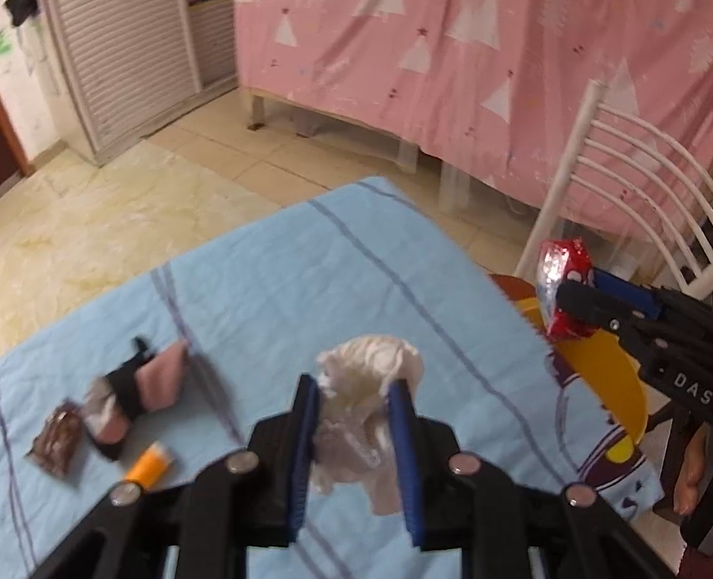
Relative to the camera, pixel (50, 160) sits at a depth of 1.8 metres.
The vector from pixel (323, 207) to the blue-covered desk located at (252, 294) has a length of 0.1 metres.
Pixel (416, 197) is at a depth of 1.5 metres.
In the real scene, pixel (603, 226) and pixel (53, 207) are separated by 2.4 metres, point to point.
